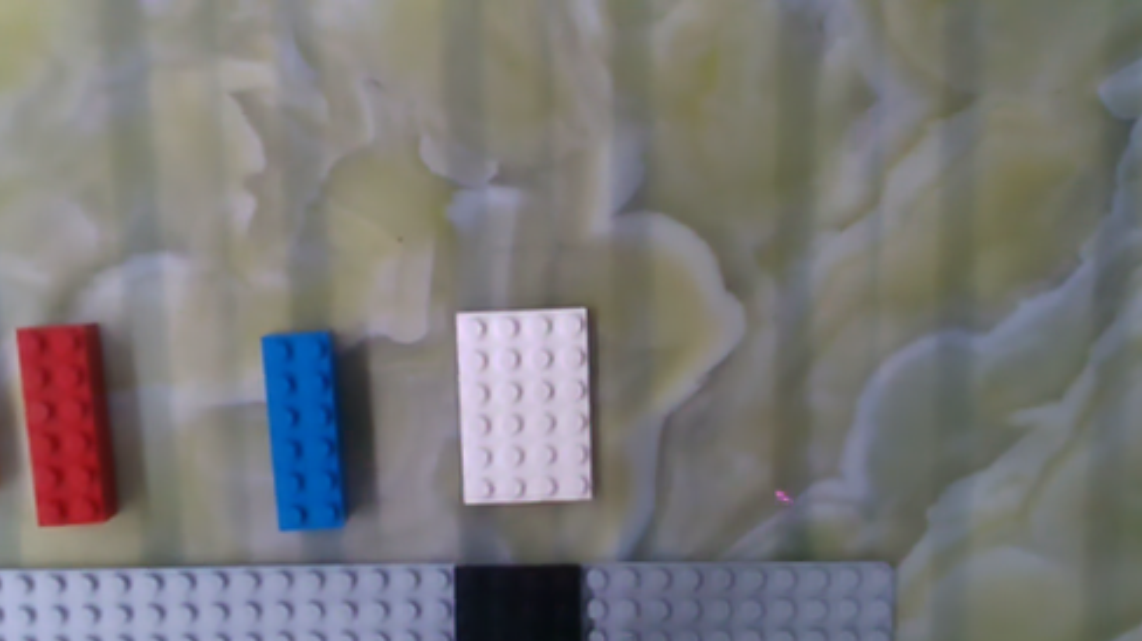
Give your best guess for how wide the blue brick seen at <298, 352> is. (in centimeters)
1.6 cm

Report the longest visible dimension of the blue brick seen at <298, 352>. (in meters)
0.047 m

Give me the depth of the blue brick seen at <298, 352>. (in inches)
9.9 in

